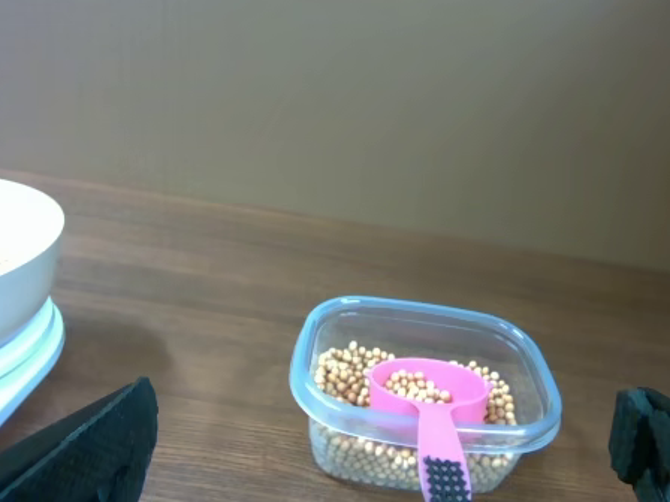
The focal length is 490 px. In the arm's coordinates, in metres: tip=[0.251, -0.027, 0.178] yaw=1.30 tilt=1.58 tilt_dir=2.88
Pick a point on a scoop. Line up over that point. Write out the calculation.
Scoop: at (443, 463)
Going straight down, the gripper lands: below the image
Error right in the image ≈ 0.039 m
Error up in the image ≈ 0.078 m
Image right, in the arm's axes = (cos(yaw), sin(yaw)) = (cos(1.30), sin(1.30)) = (0.267, 0.964)
Image up, in the arm's axes = (-sin(yaw), cos(yaw)) = (-0.964, 0.267)
Move = error right × image right + error up × image up = 0.039 × (0.267, 0.964) + 0.078 × (-0.964, 0.267) = (-0.065, 0.058) m
Goal = tip + move = (0.251, -0.027) + (-0.065, 0.058) = (0.186, 0.031) m
Length of the move = √((-0.065)² + 0.058²) = 0.087 m
Lined up before the move (within 0.02 m)? 0.087 ≥ 0.02, so no
